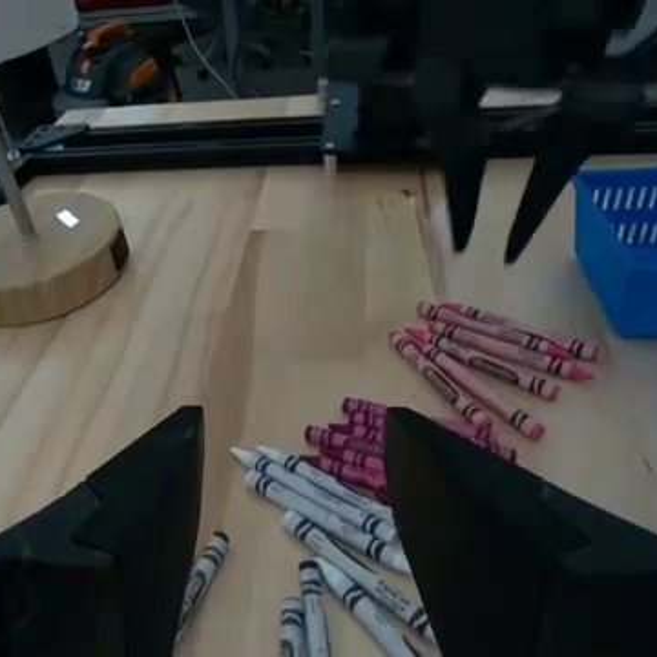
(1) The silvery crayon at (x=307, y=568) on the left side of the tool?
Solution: no
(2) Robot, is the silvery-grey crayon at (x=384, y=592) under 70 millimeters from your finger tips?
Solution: no
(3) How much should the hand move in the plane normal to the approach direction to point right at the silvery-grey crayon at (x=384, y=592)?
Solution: right 46 millimeters, down 124 millimeters
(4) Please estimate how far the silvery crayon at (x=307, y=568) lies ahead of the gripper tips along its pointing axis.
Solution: 107 millimeters
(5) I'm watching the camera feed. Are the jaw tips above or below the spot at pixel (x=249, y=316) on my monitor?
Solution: below
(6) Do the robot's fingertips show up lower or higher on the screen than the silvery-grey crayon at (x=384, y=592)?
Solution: higher
